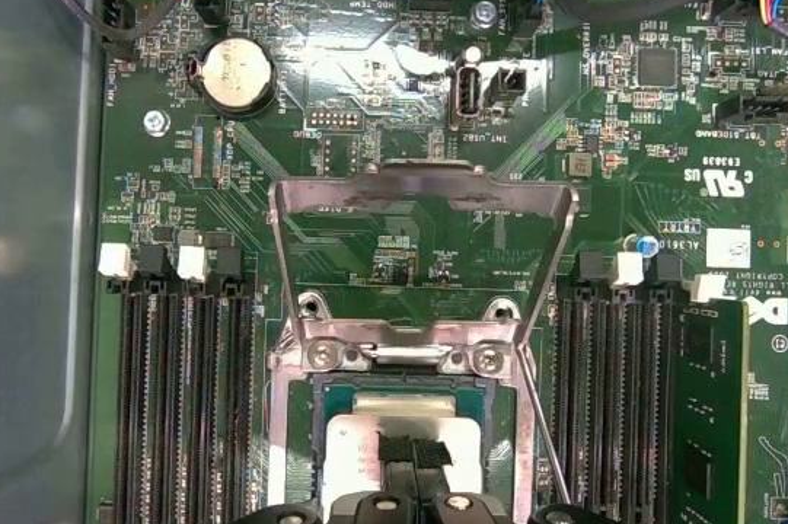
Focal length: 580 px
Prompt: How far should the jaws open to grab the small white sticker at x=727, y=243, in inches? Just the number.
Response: 0.5

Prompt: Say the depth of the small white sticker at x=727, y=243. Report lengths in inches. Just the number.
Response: 6.7

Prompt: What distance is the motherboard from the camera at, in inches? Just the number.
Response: 6.7

